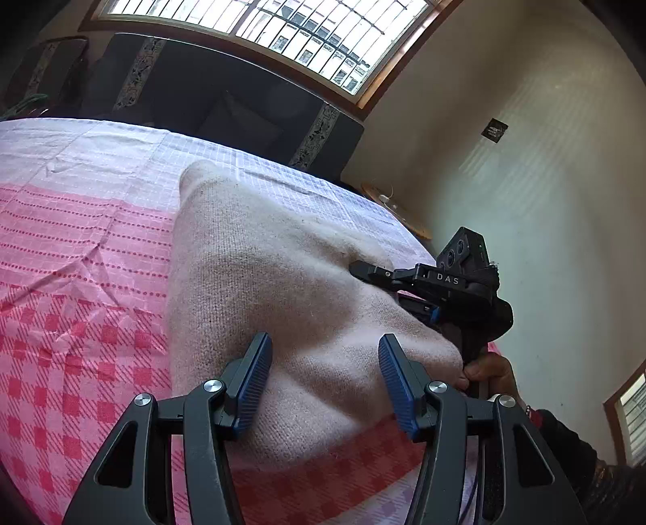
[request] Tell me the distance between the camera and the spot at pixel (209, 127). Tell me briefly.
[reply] Roughly 0.870 metres from the viewpoint.
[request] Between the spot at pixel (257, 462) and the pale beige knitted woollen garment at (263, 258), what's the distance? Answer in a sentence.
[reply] That's roughly 0.108 metres.
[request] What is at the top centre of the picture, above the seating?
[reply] It is a wood-framed window with bars across it.
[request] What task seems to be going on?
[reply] Someone seems to be folding or handling a knitted garment with hand-held grippers.
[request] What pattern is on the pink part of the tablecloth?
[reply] Checks and dotted lines
